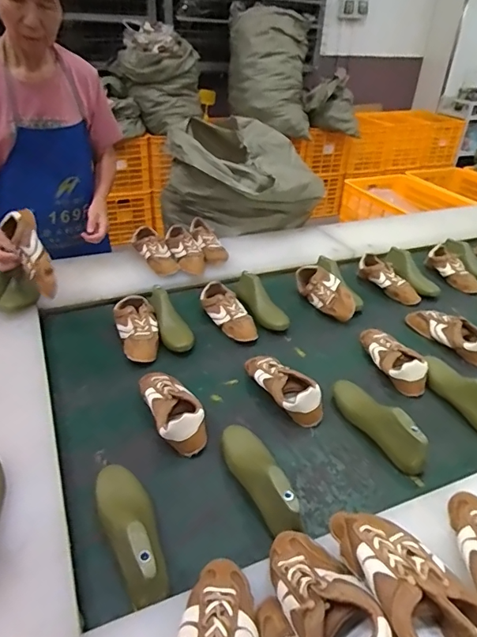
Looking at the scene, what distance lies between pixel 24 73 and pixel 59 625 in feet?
3.766

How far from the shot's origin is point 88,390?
997 millimetres

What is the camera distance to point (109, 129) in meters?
1.328

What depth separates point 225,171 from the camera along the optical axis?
61.33 inches

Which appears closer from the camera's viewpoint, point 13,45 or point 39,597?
point 39,597

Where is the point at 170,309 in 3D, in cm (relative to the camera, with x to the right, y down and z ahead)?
(-17.1, -2.3, 116.4)

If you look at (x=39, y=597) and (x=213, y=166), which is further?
(x=213, y=166)

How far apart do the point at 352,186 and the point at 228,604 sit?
6.994 ft

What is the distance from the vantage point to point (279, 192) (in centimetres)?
153.2

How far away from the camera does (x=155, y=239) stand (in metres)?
1.385

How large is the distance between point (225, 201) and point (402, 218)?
82.4 cm

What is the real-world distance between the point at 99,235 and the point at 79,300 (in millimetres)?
192

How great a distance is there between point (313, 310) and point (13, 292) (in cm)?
80.6

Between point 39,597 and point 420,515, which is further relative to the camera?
point 420,515

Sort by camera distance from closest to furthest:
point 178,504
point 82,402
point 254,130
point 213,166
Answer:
point 178,504 → point 82,402 → point 213,166 → point 254,130

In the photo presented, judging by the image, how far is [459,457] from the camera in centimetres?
89.5

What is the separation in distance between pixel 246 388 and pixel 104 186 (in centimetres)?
77.4

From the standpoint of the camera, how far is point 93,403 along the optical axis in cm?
96.8

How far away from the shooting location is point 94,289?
1258 mm

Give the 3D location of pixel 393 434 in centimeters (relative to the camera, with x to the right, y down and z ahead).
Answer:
(28.7, 21.4, 84.7)

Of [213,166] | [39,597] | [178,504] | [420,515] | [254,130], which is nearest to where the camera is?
[39,597]

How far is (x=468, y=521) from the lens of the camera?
0.675 metres

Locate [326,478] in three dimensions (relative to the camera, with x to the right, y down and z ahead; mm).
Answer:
(161, 292, 838)
